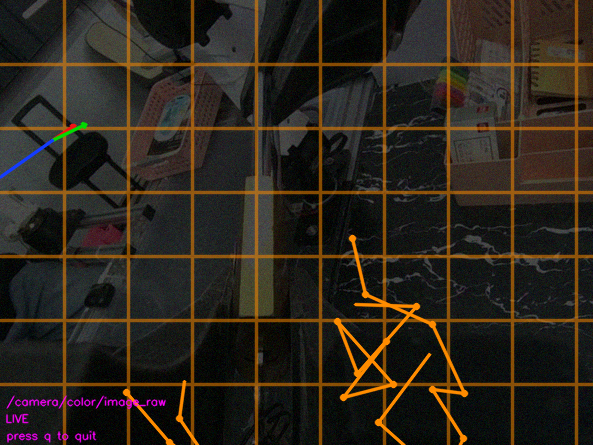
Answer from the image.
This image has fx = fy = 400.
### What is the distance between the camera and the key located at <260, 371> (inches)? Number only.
3.9

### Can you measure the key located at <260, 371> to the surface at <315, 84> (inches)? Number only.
5.9

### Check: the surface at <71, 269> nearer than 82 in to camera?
Yep

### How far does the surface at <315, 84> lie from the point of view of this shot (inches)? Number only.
8.0

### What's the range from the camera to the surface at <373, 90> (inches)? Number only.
32.8

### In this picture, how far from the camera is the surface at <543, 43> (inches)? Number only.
23.7

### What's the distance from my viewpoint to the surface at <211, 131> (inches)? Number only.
39.7

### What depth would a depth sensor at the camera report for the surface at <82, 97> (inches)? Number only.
91.9

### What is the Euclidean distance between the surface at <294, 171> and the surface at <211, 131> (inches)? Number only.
18.8

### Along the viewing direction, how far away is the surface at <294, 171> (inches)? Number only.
24.0

